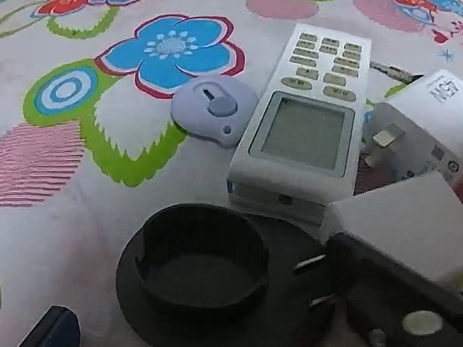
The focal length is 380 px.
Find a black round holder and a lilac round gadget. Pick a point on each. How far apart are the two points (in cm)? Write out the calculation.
Black round holder: pixel (209, 287), depth ≈ 11.8 cm
Lilac round gadget: pixel (213, 108), depth ≈ 15.9 cm
Offset across the image ≈ 6.8 cm
Depth offset = 15.9 − 11.8 = 4.1 cm
Distance = √(offset across the image² + depth offset²) = √(6.8² + 4.1²) = 7.9 cm
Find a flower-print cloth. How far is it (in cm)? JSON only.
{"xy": [5, 193], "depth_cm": 14.4}
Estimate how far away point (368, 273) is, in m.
0.087
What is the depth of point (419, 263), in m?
0.099
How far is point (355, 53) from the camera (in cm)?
17.2
